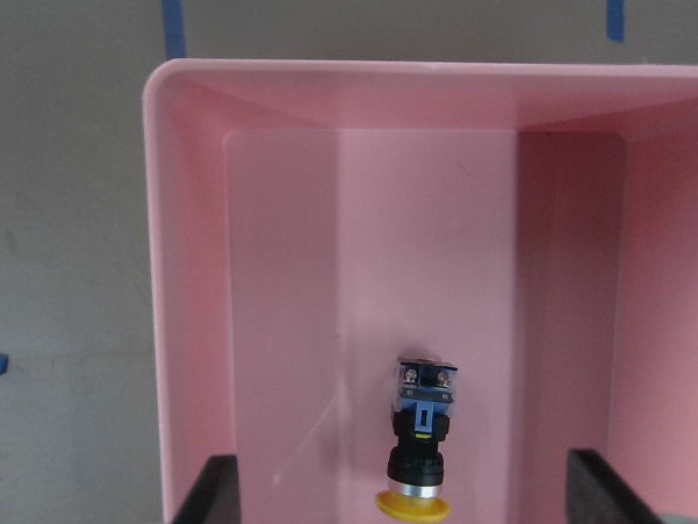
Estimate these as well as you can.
nearer to lens (the pink tray seen at (160, 292) / the button seen at (417, 449)): pink tray
further back: pixel (522, 463) or pixel (688, 474): pixel (522, 463)
pixel (574, 304) distance from viewpoint (cm): 30.2
spatial distance pixel (346, 230) to the button seen at (417, 449) (cm): 11.8
